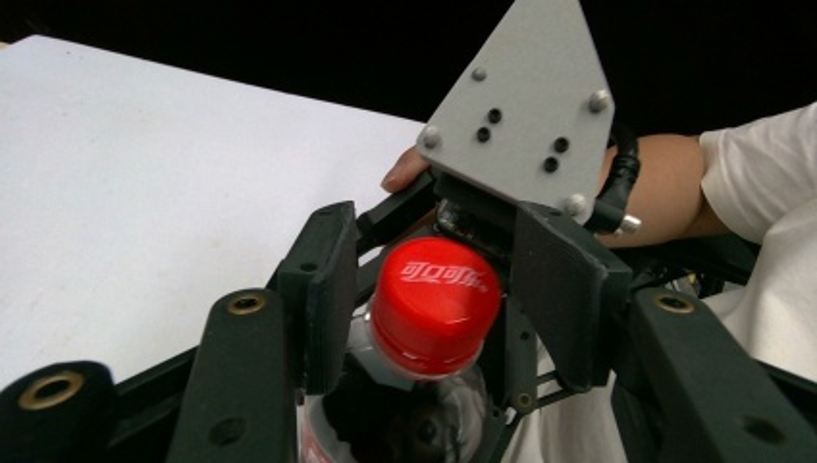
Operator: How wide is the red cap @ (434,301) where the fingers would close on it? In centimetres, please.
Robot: My estimate is 3.0 centimetres.
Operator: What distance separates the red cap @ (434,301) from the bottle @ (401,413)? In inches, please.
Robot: Just about 1.8 inches.
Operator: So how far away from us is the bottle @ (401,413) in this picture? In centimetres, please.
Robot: Estimated at 12.6 centimetres.
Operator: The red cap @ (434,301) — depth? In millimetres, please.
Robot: Close to 101 millimetres.
